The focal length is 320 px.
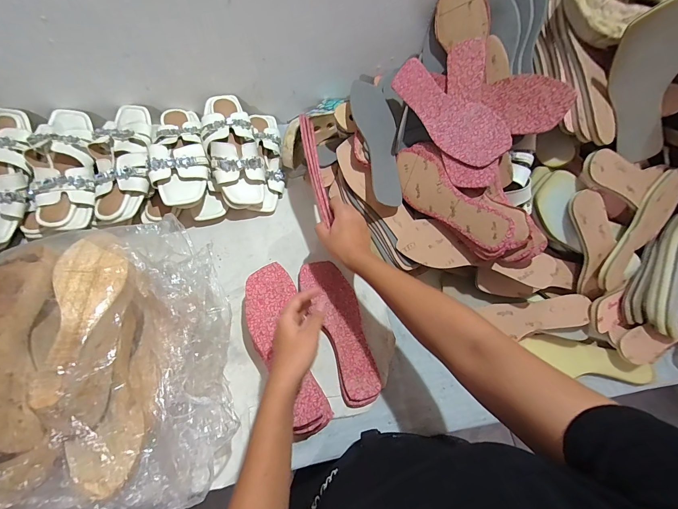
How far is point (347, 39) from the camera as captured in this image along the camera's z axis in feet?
2.047

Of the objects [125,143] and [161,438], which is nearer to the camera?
[161,438]

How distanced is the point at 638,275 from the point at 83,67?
1043 millimetres

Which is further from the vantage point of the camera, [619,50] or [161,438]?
[619,50]

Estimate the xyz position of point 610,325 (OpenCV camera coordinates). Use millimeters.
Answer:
(469, 122, 555)

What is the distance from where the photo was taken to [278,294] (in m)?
0.525

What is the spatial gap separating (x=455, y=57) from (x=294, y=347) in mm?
527

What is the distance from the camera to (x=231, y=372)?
1.729 feet

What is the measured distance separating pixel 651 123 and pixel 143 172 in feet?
2.753

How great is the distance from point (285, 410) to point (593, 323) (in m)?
0.508

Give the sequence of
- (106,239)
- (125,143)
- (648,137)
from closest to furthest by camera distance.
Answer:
(106,239) → (648,137) → (125,143)

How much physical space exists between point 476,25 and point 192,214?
23.55 inches

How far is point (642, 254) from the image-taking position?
579mm

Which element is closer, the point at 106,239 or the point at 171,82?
the point at 106,239

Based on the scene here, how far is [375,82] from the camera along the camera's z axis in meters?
0.678

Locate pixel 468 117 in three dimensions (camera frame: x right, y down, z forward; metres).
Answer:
(0.209, -0.220, 0.519)

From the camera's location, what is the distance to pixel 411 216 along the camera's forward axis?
0.588 meters

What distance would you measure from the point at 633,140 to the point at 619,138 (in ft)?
0.072

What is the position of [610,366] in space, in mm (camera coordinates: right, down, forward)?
(472, 196, 559)

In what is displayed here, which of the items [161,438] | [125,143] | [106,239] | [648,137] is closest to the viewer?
[161,438]

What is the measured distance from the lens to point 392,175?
1.928 feet

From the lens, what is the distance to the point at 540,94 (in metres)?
0.470

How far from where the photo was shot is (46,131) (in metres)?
0.607
